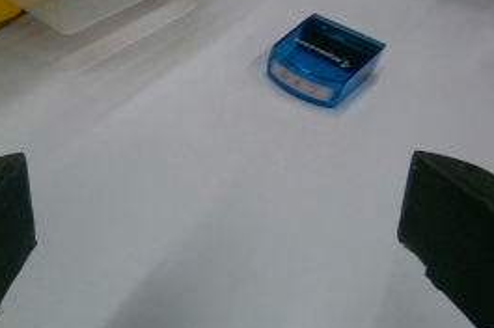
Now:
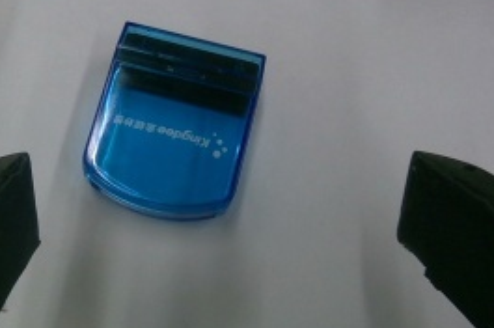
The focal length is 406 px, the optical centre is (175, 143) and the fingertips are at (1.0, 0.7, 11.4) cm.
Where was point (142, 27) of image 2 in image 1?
[322, 17]
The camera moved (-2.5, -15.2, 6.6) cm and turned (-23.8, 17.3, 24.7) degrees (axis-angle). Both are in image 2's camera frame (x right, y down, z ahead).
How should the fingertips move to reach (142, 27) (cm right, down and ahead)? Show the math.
In image 1: (322, 17)
Lens distortion: small
Corrected for the turn = (322, 17) rotated by (23.8, -17.3, -24.7) degrees = (95, -233)
Disparity in y = -233 - 27 = -260 px
Pixels from centre = -233 - 143 = -376 px
Depth = (focal length · move down - pixels from centre · move ahead) / disparity = (406 · (-15.2) - (-376) · 6.6) / (-260) = (-6171.2 - (-2481.6)) / (-260) = -3689.6 / (-260) = 14.2 cm
Right of the camera = (x - centre x) · depth / focal length = (142 - 175) · 14.2 / 406 = -1.2 cm
Down from the camera = (y - centre y) · depth / focal length = (27 - 143) · 14.2 / 406 = -4.1 cm
Offset = (right, down, depth) - fingertips = (-1.2, -4.1, 14.2) - (1.0, 0.7, 11.4) = (-2.2, -4.8, 2.8) cm
Would closing now pinch that exact spot? no
